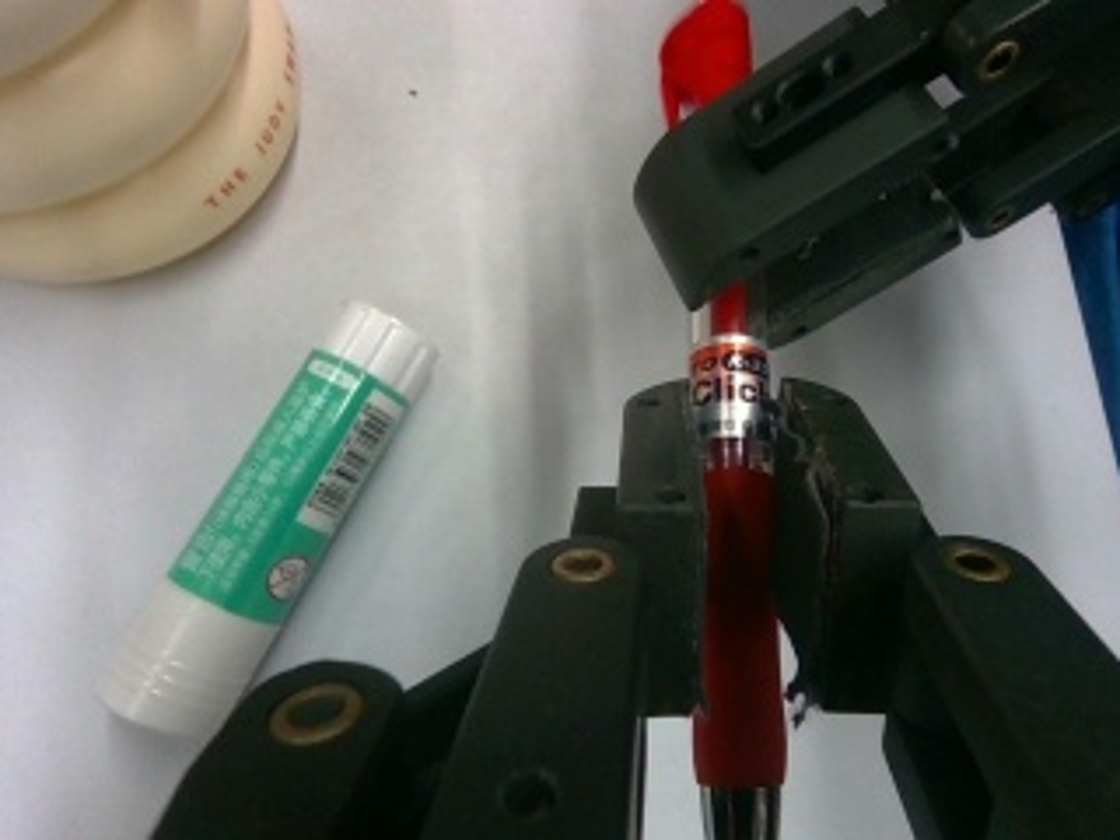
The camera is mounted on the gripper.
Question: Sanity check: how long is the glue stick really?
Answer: 0.095 m

